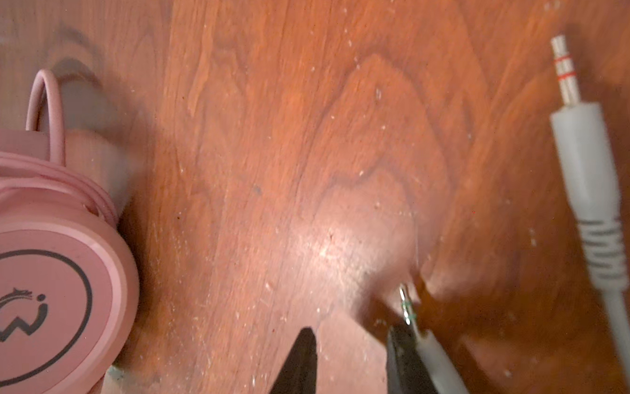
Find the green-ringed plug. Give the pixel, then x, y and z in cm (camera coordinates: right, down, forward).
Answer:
(436, 358), at (3.3, 4.0, 8.7)

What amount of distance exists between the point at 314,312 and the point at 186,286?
0.274ft

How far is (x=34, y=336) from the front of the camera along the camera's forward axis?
0.164 metres

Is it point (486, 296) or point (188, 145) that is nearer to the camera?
point (486, 296)

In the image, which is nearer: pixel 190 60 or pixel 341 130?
pixel 341 130

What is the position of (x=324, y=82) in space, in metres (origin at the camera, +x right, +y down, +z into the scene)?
(0.003, -0.035, 0.101)

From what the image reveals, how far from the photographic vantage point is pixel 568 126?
0.192ft

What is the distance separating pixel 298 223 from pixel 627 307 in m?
0.092

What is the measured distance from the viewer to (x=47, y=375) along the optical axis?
0.165 metres

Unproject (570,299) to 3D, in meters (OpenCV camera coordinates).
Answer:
(0.058, 0.022, 0.068)

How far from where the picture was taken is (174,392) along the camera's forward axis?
0.199m

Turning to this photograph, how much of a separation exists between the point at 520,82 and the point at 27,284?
0.689 ft

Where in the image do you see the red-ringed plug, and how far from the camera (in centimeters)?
(583,152), 5.8 centimeters

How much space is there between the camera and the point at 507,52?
0.067 m

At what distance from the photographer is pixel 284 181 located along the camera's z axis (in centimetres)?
12.0

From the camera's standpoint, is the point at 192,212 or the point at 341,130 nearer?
the point at 341,130

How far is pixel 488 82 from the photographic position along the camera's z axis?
0.232ft

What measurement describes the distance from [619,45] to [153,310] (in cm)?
22.8

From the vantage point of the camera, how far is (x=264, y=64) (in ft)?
0.384
